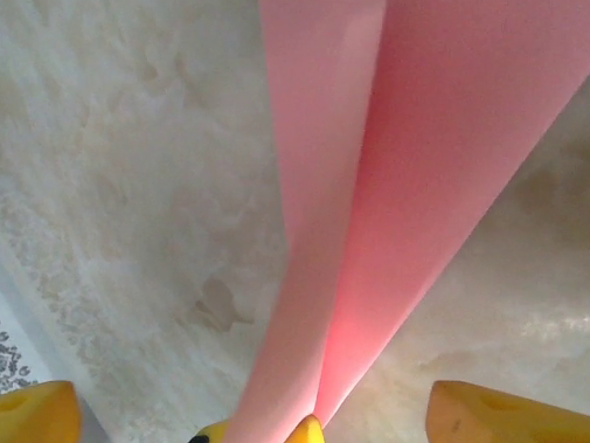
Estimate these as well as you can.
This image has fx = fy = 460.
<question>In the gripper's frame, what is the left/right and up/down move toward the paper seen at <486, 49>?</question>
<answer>Move the gripper 4.4 centimetres to the right and 6.6 centimetres up.</answer>
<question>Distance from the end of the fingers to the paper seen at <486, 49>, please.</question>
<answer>The gap is 8.3 centimetres.</answer>
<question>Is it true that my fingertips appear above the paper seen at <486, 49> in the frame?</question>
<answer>No.</answer>
